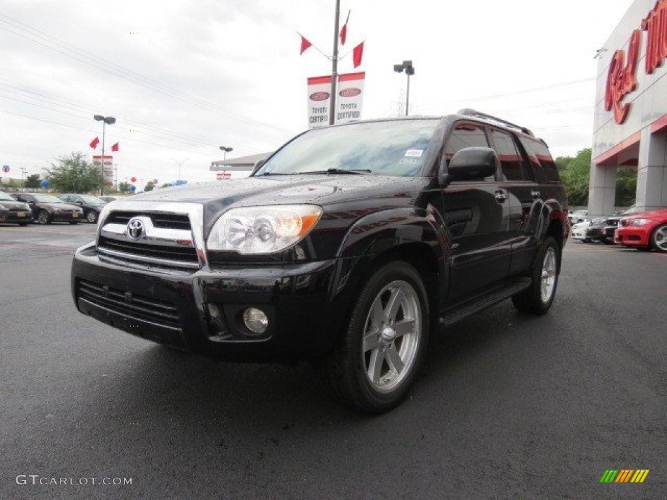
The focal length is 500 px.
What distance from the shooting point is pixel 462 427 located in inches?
100

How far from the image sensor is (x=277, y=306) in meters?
2.17

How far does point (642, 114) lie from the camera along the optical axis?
18.1 metres

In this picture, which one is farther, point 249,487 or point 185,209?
point 185,209

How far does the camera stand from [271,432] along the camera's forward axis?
2473 mm

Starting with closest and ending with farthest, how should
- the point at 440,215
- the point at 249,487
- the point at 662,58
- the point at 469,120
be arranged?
the point at 249,487, the point at 440,215, the point at 469,120, the point at 662,58

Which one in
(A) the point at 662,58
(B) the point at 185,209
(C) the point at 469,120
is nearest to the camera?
(B) the point at 185,209

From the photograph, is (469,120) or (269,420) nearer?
(269,420)

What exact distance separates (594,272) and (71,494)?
8.13 m

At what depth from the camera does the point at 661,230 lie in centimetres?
1201

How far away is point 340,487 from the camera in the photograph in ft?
6.66

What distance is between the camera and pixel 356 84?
13.0m

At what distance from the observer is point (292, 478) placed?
209 centimetres

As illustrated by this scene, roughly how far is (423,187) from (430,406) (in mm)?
1249

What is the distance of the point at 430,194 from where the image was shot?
2.94 metres

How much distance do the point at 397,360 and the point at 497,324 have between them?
6.72ft

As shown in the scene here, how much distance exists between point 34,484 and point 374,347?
1625 mm

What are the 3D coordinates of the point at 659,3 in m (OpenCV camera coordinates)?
(10.55, -7.97, 16.12)

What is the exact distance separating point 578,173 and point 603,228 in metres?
61.6

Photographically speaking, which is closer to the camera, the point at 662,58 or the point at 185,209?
the point at 185,209

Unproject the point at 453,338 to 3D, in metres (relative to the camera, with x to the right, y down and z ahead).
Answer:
(0.98, 0.73, 4.07)

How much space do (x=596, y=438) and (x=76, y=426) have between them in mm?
2577

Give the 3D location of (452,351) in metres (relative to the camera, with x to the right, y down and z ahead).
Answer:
(0.89, 0.76, 3.75)
